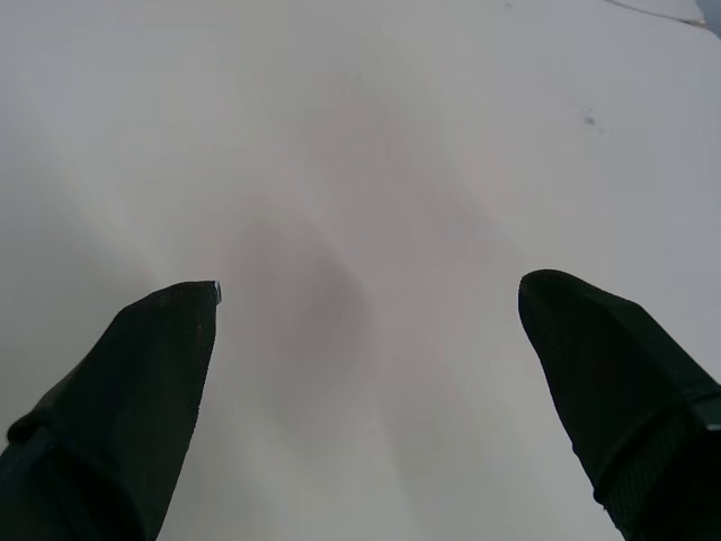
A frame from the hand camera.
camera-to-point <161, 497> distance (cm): 6.8
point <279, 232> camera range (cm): 16.0
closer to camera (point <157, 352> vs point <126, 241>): point <157, 352>
